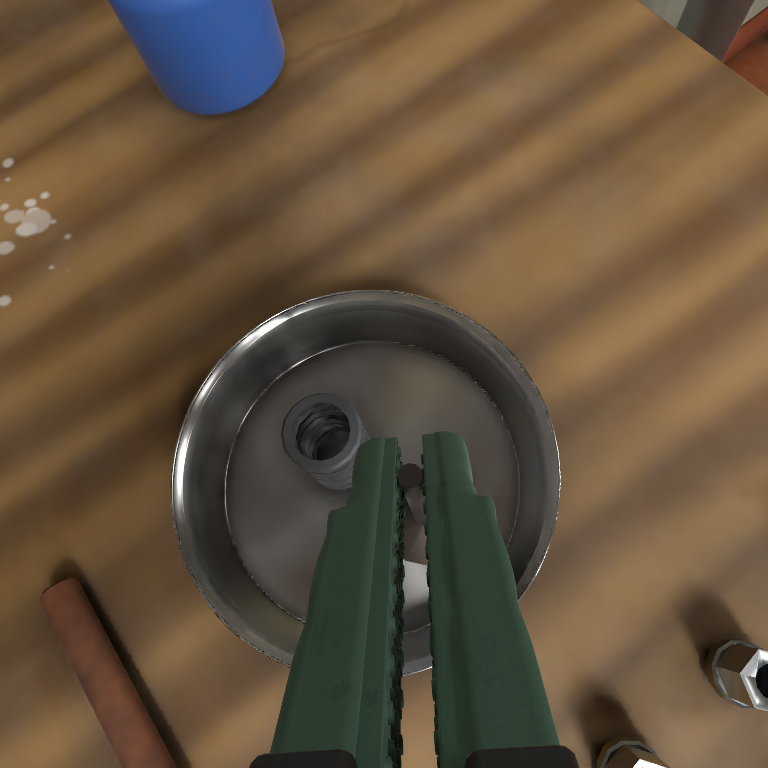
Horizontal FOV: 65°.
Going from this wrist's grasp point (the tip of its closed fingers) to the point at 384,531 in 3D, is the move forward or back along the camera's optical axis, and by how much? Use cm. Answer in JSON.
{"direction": "back", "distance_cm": 4.8}

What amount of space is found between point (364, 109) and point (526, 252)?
0.125 meters

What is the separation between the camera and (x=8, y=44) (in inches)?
14.93

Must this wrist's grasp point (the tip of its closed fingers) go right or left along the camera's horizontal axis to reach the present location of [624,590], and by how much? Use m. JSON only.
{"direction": "right", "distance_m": 0.090}

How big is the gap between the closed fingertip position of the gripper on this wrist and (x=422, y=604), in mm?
101

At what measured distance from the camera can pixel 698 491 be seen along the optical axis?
10.10 inches

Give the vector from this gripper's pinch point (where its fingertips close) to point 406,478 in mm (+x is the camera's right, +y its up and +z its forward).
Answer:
(-3, -1, -24)

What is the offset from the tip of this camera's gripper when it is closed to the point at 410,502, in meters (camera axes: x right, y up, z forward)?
(-0.001, -0.011, 0.001)

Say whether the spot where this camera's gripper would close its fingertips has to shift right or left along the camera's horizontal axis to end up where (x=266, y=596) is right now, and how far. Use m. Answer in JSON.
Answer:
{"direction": "left", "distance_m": 0.056}

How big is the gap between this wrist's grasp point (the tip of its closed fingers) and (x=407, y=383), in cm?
10.7

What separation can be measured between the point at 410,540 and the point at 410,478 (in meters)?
0.093

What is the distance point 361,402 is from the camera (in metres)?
0.271

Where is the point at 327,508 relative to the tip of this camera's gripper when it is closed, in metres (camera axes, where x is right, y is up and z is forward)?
(-0.032, -0.031, 0.091)

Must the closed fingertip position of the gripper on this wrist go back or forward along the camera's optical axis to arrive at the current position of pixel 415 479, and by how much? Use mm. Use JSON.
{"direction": "back", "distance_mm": 24}

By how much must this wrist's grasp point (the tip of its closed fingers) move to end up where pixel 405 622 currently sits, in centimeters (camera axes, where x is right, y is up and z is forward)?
(0.1, -7.3, 7.4)

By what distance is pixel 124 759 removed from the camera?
23.0cm

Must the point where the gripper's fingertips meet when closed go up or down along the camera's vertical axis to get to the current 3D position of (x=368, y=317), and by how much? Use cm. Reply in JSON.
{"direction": "up", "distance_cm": 5.1}

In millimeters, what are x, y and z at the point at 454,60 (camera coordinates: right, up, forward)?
(40, 183, 341)

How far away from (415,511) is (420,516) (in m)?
0.012

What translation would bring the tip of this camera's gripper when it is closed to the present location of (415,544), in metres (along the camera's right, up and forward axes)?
(0.004, -0.039, 0.062)
